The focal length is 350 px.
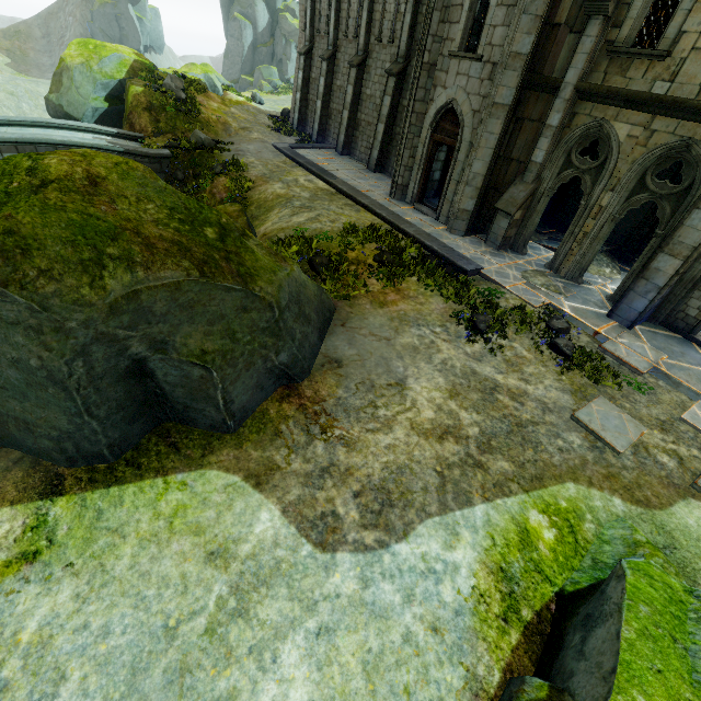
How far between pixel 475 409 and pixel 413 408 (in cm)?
133

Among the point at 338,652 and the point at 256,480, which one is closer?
the point at 338,652

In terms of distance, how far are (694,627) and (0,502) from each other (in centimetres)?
869

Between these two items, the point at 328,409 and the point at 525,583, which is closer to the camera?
the point at 525,583

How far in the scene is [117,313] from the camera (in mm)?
4723

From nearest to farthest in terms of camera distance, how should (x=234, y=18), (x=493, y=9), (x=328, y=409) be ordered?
(x=328, y=409), (x=493, y=9), (x=234, y=18)

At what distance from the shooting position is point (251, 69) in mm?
56281

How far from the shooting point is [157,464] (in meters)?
5.39

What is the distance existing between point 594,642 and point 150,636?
499cm

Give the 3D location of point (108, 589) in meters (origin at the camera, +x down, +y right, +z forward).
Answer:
(2.84, -2.86, 4.16)

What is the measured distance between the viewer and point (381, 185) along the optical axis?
17219 millimetres

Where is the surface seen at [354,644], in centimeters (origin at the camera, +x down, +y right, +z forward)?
(342, 4, 407)

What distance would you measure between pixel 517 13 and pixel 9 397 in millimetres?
14498

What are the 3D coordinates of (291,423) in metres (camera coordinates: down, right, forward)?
(1.31, -1.05, 6.31)

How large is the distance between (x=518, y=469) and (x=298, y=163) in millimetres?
18076

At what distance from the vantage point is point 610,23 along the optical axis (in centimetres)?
897

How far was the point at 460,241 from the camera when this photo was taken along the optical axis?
12883 mm

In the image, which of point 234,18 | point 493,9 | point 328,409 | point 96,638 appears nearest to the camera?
point 96,638

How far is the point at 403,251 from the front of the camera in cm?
1141

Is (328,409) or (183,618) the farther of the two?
(328,409)

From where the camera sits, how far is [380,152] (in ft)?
60.1

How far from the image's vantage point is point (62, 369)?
4.45 meters

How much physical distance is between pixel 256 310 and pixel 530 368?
636cm
